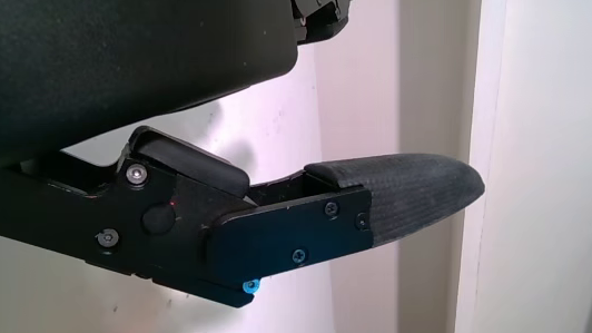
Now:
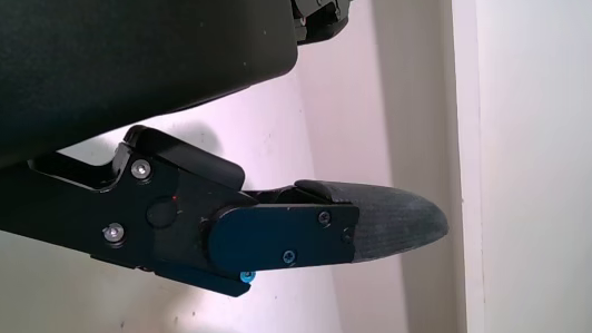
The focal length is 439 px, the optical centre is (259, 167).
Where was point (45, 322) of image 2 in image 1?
[39, 309]
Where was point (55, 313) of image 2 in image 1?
[49, 300]
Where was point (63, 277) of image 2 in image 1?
[60, 265]
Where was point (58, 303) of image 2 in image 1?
[53, 290]
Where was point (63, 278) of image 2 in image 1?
[59, 266]
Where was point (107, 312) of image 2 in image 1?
[100, 298]
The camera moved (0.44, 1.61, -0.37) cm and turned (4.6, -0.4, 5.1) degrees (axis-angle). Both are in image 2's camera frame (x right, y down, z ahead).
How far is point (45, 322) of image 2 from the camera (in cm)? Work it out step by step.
In image 1: (39, 309)
Lens distortion: small
With the camera's turn undone = (39, 309) rotated by (-4.6, 0.4, -5.1) degrees = (51, 368)
Disparity in y = 368 - 322 = 46 px
Pixels from centre = 368 - 167 = 201 px
Depth = (focal length * move down - pixels from centre * move ahead) / disparity = (439 * 1.61 - 201 * (-0.37)) / 46 = (706.79 - (-74.37)) / 46 = 781.16 / 46 = 17.0 cm
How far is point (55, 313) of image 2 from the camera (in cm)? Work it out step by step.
In image 1: (49, 300)
Lens distortion: small
With the camera's turn undone = (49, 300) rotated by (-4.6, 0.4, -5.1) degrees = (61, 358)
Disparity in y = 358 - 313 = 45 px
Pixels from centre = 358 - 167 = 191 px
Depth = (focal length * move down - pixels from centre * move ahead) / disparity = (439 * 1.61 - 191 * (-0.37)) / 45 = (706.79 - (-70.67)) / 45 = 777.46 / 45 = 17.3 cm
